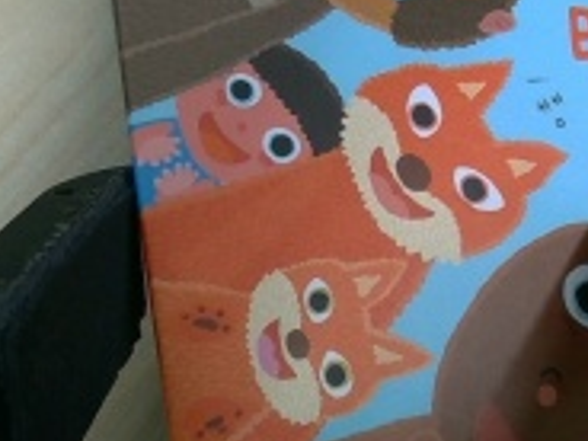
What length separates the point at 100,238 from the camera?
81 mm

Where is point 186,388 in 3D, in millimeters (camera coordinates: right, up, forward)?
(-13, -20, 88)

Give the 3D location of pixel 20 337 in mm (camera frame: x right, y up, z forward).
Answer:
(-24, -10, 66)

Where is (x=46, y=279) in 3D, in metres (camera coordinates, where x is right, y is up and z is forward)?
(-0.024, -0.006, 0.070)

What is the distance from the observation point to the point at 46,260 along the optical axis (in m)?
0.071

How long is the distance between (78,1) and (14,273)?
0.289 ft

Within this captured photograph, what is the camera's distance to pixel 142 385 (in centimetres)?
12.4

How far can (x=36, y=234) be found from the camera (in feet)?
0.250

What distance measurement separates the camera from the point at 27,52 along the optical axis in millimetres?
136

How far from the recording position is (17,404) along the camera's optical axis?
66 mm

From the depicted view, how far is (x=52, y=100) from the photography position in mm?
134

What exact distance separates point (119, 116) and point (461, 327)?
0.256 feet

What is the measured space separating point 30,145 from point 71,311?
66 millimetres

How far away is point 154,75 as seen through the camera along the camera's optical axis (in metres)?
0.095

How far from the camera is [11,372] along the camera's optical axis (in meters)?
0.065
